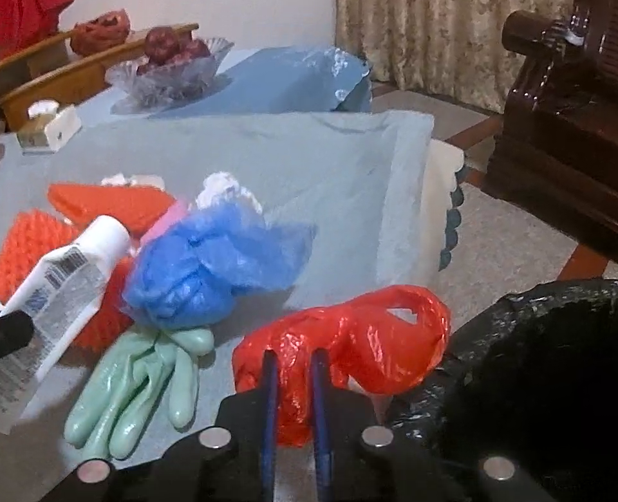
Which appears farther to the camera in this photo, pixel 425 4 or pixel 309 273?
pixel 425 4

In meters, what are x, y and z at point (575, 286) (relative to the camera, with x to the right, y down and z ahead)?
(0.182, 0.023, 0.224)

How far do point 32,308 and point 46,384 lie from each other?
0.344 ft

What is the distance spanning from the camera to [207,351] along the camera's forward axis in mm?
223

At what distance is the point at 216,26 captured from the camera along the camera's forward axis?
6.097 feet

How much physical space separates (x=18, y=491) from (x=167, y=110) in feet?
2.157

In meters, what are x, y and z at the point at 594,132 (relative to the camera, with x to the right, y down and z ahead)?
(0.812, -0.337, 0.870)

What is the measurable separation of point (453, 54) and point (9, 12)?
211.5 centimetres

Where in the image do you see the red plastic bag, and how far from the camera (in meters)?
(358, 335), 0.137 meters

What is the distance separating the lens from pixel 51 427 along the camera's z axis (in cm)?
20.1

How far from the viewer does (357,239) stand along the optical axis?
304mm

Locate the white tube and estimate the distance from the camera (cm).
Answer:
[54,298], 17.5 cm

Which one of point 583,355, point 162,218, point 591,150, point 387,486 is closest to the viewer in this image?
point 387,486

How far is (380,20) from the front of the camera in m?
2.120

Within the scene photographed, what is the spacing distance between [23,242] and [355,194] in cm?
27.8

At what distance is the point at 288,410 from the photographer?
0.383ft

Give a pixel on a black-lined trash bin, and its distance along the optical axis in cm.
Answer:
(616, 400), 23.5 cm

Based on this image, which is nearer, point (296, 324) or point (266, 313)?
point (296, 324)

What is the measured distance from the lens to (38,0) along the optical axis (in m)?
0.929

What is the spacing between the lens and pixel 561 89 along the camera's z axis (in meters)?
1.075
